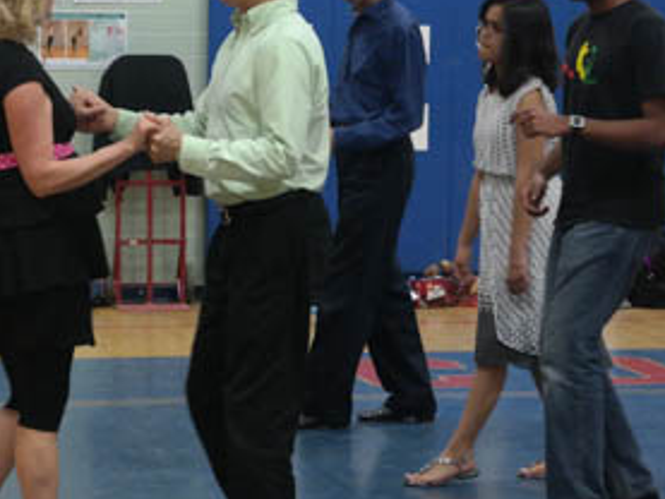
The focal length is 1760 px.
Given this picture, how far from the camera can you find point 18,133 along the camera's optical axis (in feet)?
14.6

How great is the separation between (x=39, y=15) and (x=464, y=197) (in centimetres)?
686

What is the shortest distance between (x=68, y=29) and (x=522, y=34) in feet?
17.2

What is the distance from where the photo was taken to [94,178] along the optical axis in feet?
14.7

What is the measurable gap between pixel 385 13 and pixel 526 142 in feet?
3.94

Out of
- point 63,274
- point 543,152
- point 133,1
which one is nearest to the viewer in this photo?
point 63,274

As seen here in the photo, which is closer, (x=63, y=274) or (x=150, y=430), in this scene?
(x=63, y=274)

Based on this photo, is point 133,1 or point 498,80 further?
point 133,1

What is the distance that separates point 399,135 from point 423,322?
345 centimetres

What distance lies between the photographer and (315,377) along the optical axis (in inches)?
279

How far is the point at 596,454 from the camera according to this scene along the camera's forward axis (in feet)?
18.0

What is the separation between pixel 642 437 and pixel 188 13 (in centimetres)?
488

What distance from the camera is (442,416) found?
7506mm

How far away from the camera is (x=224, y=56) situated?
189 inches

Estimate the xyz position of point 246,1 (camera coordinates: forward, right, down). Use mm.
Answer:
(4721, -233, -670)

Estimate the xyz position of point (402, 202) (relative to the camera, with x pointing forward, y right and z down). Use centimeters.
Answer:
(694, 27, -18)

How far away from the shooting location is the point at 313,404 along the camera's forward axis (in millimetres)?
7118

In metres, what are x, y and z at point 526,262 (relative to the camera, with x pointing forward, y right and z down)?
(5.99, 0.65, 0.04)

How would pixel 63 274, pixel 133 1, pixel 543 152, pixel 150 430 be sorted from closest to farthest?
pixel 63 274, pixel 543 152, pixel 150 430, pixel 133 1

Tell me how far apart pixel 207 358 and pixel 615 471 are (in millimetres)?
1549

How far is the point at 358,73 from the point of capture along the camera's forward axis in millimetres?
6872

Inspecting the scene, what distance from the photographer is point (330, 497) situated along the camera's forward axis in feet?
19.7

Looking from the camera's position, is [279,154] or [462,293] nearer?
[279,154]
